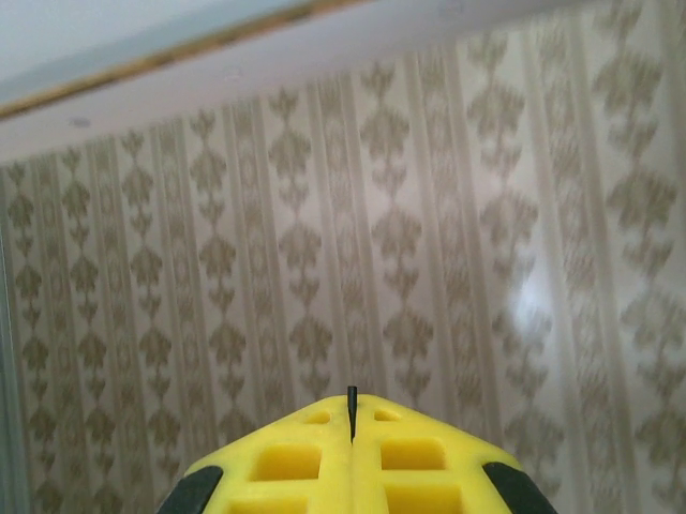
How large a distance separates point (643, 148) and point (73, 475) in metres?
1.025

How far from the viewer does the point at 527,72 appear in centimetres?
50.2

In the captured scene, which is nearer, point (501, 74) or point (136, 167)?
point (501, 74)

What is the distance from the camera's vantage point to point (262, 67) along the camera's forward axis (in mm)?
2676

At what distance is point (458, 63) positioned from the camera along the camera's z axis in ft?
1.730

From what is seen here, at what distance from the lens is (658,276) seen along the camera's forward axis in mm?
465

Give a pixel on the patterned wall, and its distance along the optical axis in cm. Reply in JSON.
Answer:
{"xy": [354, 214], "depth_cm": 57.7}

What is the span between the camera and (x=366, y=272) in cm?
57.4

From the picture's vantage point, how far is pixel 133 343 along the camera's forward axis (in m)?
0.706

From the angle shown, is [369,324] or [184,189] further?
[184,189]

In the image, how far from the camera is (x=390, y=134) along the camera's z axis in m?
0.558

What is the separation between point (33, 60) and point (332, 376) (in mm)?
2802

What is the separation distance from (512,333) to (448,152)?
0.241 m

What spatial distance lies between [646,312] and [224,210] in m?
0.571

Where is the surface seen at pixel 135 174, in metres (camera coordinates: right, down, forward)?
(-0.352, -0.138, 0.695)

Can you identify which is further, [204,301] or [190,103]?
[190,103]

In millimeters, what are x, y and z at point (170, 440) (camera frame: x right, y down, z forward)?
(-289, 304, 686)

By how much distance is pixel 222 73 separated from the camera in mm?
2678
